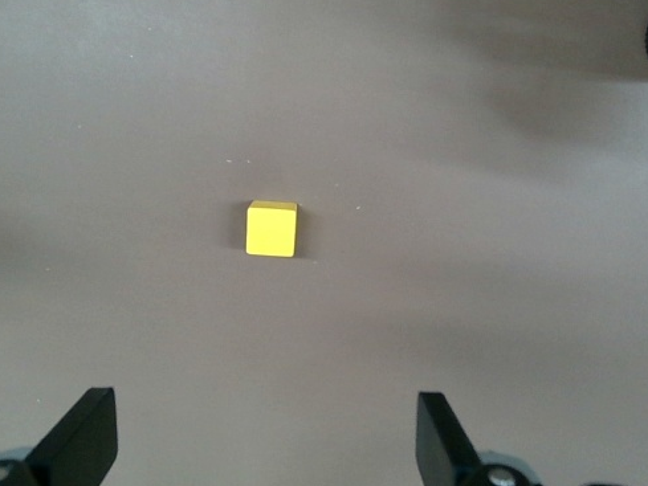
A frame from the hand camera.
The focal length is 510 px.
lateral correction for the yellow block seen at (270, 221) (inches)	0.8 to the left
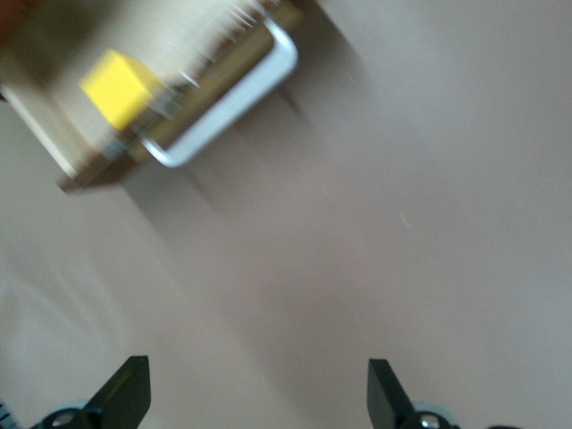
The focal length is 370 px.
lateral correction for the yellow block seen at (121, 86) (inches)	5.5 to the left
